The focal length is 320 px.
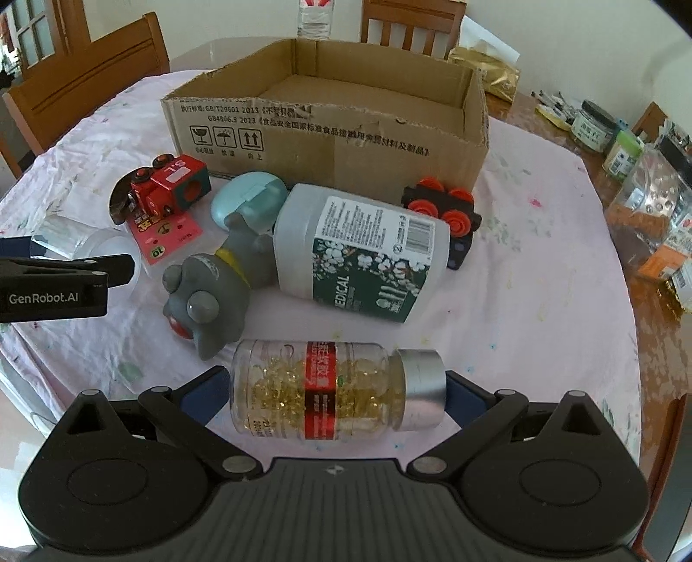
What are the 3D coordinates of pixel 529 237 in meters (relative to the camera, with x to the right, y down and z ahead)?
(0.166, -0.050, 0.237)

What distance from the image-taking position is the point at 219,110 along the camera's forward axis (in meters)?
0.195

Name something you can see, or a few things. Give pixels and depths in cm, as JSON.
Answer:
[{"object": "grey big-eyed rubber toy", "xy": [208, 294], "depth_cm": 15.2}, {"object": "green label", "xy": [359, 255], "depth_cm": 14.4}, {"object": "open cardboard box", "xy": [329, 130], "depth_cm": 19.0}, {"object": "silver cap", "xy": [422, 390], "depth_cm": 11.4}]

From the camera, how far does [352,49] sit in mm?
322

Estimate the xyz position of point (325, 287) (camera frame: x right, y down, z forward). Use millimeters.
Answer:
(-5, -5, 170)

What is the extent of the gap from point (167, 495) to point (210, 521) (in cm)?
1.0

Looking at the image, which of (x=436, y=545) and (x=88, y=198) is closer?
(x=436, y=545)

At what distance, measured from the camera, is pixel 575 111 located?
1.422 ft

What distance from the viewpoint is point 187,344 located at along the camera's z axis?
6.84 inches

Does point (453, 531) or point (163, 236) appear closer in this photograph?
point (453, 531)

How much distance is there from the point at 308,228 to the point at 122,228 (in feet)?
0.588

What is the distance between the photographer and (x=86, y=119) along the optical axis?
1.128 ft

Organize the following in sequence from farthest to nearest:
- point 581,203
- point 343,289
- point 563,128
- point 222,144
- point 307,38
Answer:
1. point 563,128
2. point 307,38
3. point 581,203
4. point 222,144
5. point 343,289

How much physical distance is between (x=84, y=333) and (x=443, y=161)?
0.869 feet

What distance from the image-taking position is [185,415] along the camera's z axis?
0.073m

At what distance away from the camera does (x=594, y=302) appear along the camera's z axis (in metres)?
0.204

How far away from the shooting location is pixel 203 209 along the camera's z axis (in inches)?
9.06

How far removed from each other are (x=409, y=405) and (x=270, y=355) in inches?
2.16
